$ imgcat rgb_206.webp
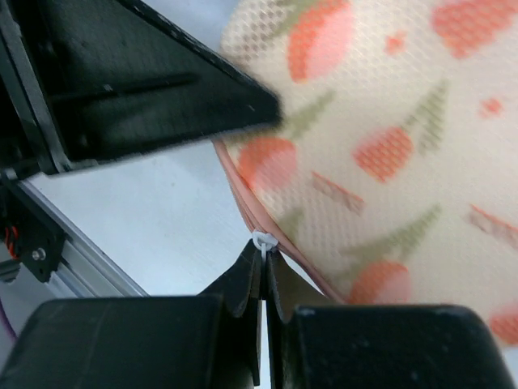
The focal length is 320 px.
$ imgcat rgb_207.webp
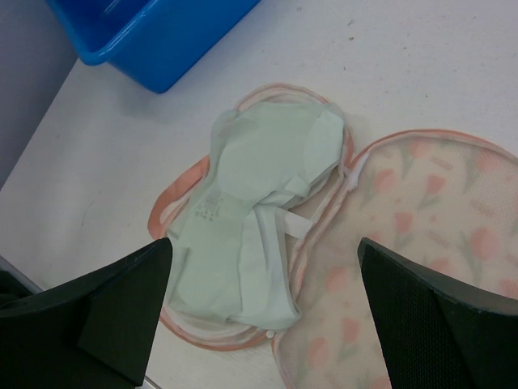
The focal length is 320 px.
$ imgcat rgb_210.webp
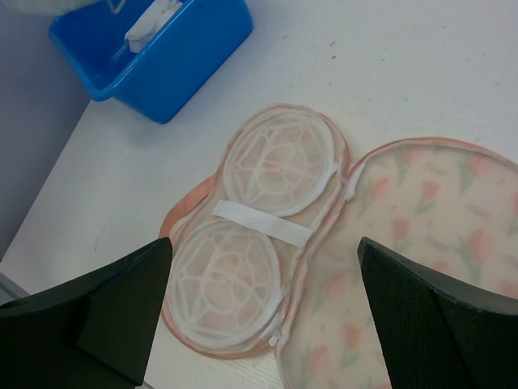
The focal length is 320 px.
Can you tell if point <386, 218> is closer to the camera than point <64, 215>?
Yes.
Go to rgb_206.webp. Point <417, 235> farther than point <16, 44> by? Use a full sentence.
The depth of point <417, 235> exceeds that of point <16, 44> by 25 mm.
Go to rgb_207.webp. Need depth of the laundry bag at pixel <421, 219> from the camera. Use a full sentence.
The laundry bag at pixel <421, 219> lies at roughly 313 mm from the camera.
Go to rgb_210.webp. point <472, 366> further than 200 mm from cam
No.
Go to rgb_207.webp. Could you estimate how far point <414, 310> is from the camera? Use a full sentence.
The estimated depth of point <414, 310> from the camera is 93 mm.
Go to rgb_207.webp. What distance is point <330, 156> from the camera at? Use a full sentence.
Point <330, 156> lies at roughly 328 mm from the camera.
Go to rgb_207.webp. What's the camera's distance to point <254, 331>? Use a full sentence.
From the lens, point <254, 331> is about 321 mm away.
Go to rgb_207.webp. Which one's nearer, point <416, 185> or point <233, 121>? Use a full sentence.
Between point <416, 185> and point <233, 121>, the one more in the foreground is point <416, 185>.
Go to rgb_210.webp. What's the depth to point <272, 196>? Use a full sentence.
Looking through the camera, point <272, 196> is about 367 mm away.
